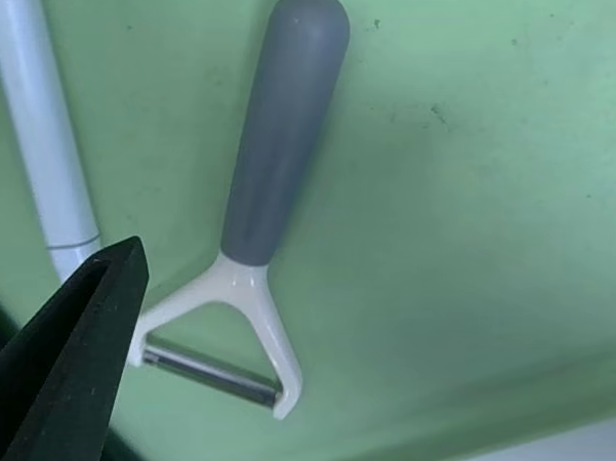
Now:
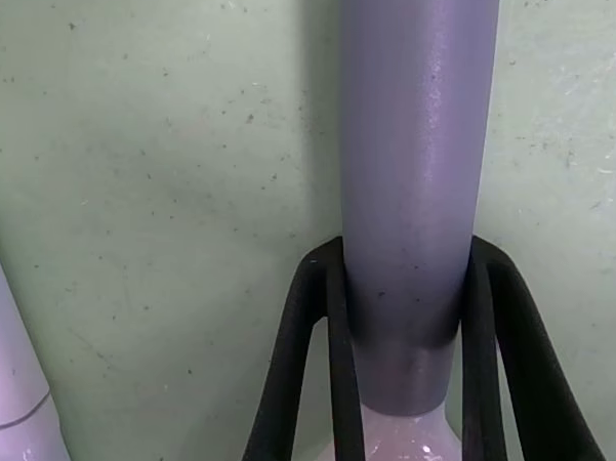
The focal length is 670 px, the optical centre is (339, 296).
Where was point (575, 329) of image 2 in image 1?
[399, 219]
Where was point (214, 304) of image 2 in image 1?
[195, 189]
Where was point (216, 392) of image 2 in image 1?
[193, 244]
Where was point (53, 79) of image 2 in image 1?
[118, 54]
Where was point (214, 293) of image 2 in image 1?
[195, 182]
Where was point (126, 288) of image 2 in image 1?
[147, 176]
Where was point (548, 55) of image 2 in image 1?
[379, 58]
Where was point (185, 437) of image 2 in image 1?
[173, 272]
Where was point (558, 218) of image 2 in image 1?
[387, 150]
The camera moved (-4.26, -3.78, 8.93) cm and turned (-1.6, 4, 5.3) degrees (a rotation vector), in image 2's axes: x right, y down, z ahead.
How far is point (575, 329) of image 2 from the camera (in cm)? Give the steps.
Same point in image 1: (399, 219)
Lens distortion: small
Corrected for the turn = (399, 219) rotated by (1.6, -4, -5.3) degrees = (344, 197)
Disparity in x = 344 - 575 = -231 px
Pixels from centre = 344 - 339 = 5 px
Depth = (focal length × move right - pixels from centre × move ahead) / disparity = (670 × (-4.26) - 5 × 8.93) / (-231) = (-2854.2 - 44.65) / (-231) = -2898.85 / (-231) = 12.5 cm
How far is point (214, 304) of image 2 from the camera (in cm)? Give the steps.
Same point in image 1: (195, 189)
Lens distortion: small
Corrected for the turn = (195, 189) rotated by (1.6, -4, -5.3) degrees = (134, 184)
Disparity in y = 184 - 304 = -120 px
Pixels from centre = 184 - 296 = -112 px
Depth = (focal length × move down - pixels from centre × move ahead) / disparity = (670 × (-3.78) - (-112) × 8.93) / (-120) = (-2532.6 - (-1000.16)) / (-120) = -1532.44 / (-120) = 12.8 cm
